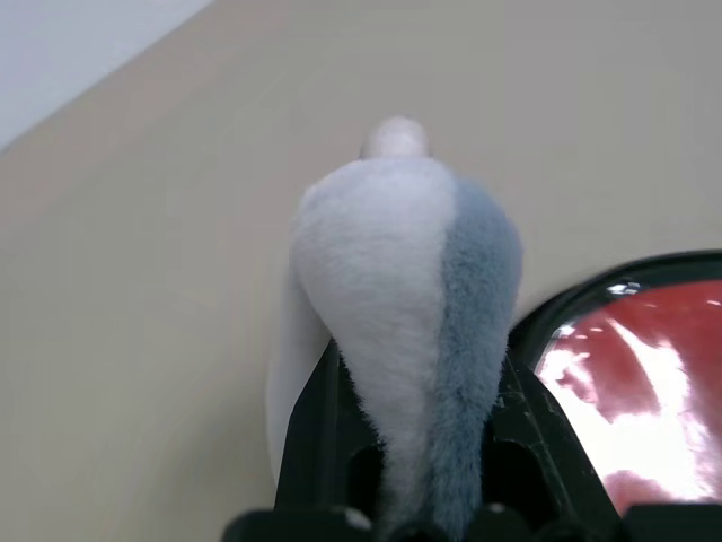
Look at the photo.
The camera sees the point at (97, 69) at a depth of 38.2 cm.
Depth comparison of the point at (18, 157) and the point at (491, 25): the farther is the point at (18, 157).
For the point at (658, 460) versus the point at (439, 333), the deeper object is the point at (658, 460).
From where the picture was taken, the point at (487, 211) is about 6.9 cm away.
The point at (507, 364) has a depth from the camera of 7.0 cm.
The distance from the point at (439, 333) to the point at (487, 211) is 2.1 cm.
